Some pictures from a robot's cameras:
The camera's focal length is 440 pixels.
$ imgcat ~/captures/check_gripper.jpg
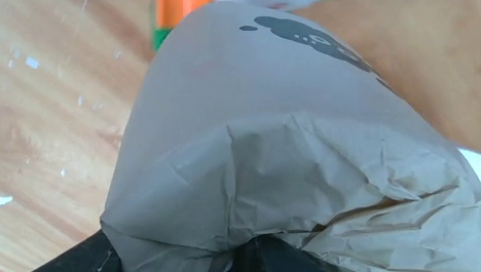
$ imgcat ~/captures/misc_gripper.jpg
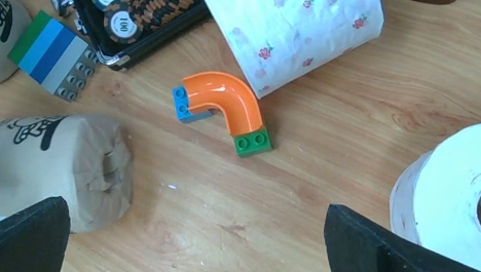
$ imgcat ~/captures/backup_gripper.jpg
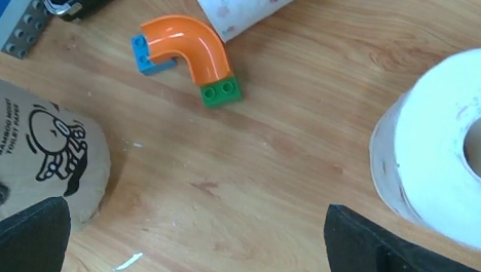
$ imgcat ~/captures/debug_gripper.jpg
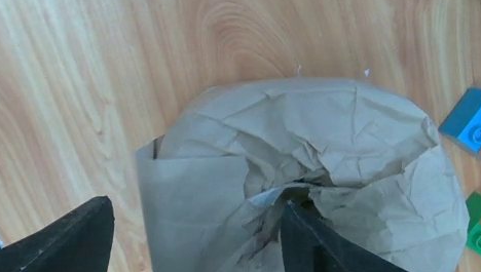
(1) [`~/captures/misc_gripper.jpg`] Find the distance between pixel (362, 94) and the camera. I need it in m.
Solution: About 0.412 m.
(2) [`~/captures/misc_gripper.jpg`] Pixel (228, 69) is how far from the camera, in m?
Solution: About 0.442 m.
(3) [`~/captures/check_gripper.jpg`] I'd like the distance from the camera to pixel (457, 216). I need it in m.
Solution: I'd say 0.112 m.
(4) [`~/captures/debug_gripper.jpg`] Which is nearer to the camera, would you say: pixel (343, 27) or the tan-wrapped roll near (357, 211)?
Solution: The tan-wrapped roll near (357, 211), it seems.
